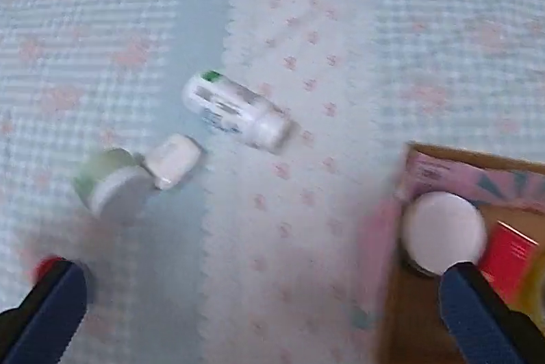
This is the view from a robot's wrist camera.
Q1. Reading the photo row by row from the top, which of the red packet @ <507, 255> or the white-lidded jar @ <226, 103> would you reach first?
A1. The white-lidded jar

Q2. If this photo were printed on thin paper and viewed through the back against a light, would the white-lidded jar @ <226, 103> appear to the right or left of the red packet @ <507, 255>?
A2. Right

Q3. If the red packet @ <507, 255> were pushed toward the left edge of the photo, would it get horizontally farther from the white-lidded jar @ <226, 103>?
A3. No

